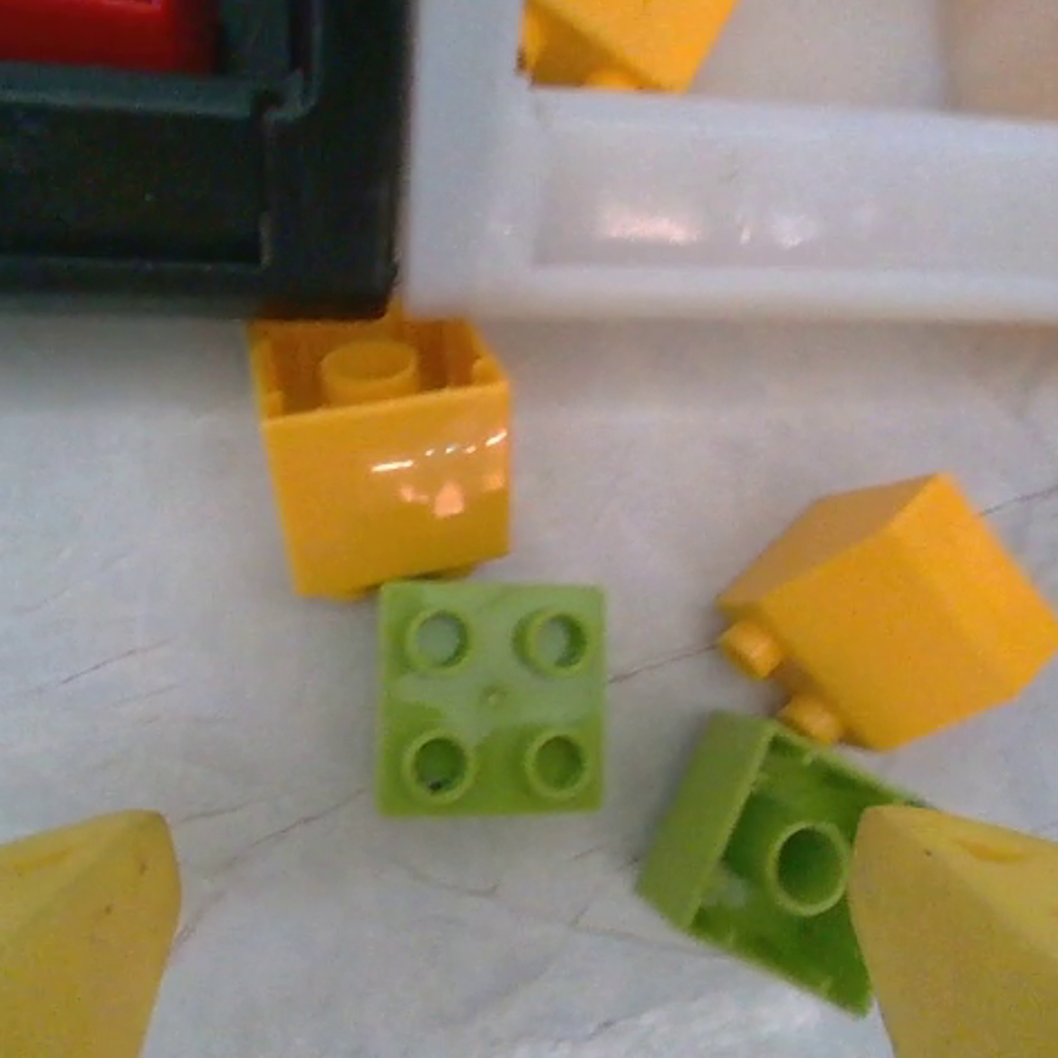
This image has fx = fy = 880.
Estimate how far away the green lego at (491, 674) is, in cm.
11.6
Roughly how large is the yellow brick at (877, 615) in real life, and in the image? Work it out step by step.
True size ≈ 4.0 cm
Opposite edges: (800, 518), (959, 719)
Apparent size = sqrt((959 - 800)^2 + (719 - 518)^2) = 256 px
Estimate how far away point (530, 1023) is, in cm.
13.5
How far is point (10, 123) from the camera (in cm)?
9.0
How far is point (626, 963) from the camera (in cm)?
14.0
